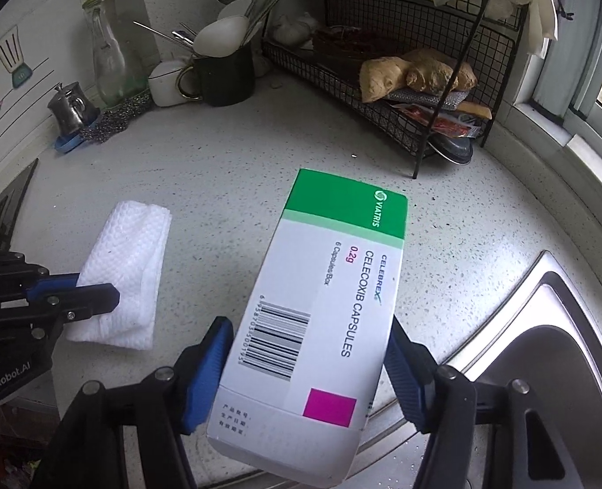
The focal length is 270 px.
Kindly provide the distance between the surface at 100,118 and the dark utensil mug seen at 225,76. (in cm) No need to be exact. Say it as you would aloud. twenty-six centimetres
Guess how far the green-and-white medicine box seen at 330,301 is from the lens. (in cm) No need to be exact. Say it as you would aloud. ten centimetres
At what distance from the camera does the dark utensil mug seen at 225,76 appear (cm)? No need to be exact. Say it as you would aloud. thirty-two centimetres
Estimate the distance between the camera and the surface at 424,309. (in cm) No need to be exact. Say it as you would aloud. nineteen centimetres
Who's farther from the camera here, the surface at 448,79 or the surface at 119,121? the surface at 119,121
